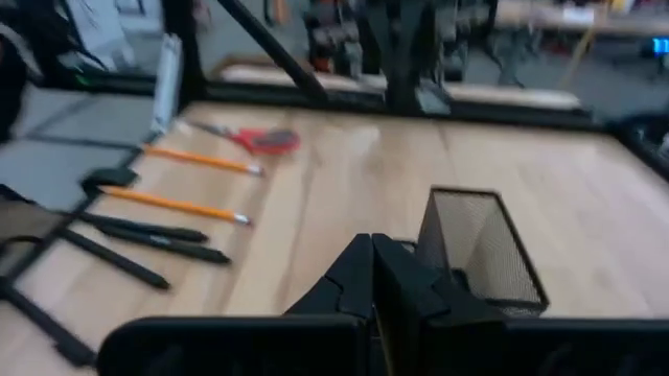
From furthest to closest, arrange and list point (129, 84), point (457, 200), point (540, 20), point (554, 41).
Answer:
point (554, 41) → point (540, 20) → point (129, 84) → point (457, 200)

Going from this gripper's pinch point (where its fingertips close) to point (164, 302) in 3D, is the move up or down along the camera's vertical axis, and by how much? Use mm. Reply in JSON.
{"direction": "down", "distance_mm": 75}

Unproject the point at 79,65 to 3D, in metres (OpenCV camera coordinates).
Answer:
(-0.438, -0.213, 0.575)

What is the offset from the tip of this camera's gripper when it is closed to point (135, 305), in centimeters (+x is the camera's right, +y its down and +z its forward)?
(-17.5, 7.6, 16.7)

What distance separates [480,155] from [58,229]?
51.7 centimetres

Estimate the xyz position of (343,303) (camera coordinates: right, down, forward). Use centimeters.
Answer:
(0.1, 2.1, 6.3)

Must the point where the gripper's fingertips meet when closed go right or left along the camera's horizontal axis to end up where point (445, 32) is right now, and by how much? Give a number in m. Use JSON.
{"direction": "right", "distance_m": 0.097}

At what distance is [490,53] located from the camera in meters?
3.179

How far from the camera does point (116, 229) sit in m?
0.332

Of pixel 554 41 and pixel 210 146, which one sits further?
pixel 554 41

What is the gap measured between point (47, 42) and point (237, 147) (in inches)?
14.35

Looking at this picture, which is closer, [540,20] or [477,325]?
[477,325]

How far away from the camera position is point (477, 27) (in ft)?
1.093

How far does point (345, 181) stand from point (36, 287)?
0.314 metres

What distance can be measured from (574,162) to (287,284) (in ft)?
1.481

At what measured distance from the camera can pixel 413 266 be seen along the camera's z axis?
0.079m

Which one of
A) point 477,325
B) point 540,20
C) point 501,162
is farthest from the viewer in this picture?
point 540,20

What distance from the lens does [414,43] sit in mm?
328

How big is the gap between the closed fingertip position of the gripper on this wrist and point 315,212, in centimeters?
27.1

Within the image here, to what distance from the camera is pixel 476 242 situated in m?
0.264

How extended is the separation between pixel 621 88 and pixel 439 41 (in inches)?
129.93

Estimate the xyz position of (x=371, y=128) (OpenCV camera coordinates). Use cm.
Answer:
(5.5, -9.6, 53.8)

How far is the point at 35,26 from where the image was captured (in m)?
0.503

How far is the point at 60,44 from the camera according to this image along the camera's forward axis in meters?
0.539

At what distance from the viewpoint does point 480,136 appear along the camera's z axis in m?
0.539

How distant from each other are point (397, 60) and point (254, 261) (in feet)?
0.768

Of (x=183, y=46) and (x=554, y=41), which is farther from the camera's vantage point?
(x=554, y=41)
